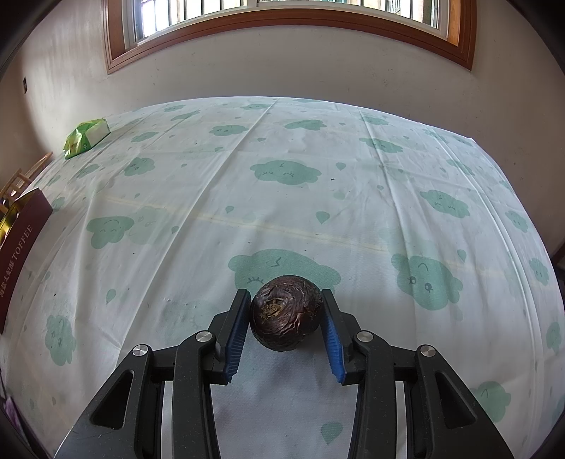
Comparing how far the spot at (141,271) and the passionfruit at (287,313) are from the camera, the nearer is the passionfruit at (287,313).
Comparing how far the spot at (113,338) and the spot at (405,262) are from the camera, the nearer is the spot at (113,338).
Comparing how far the spot at (122,177) and the spot at (414,365) are from the camera, the nearer is the spot at (414,365).
The distance between the lens and the spot at (158,337) is eleven centimetres.
From where the picture was taken, the spot at (361,307) is about thirteen centimetres away.
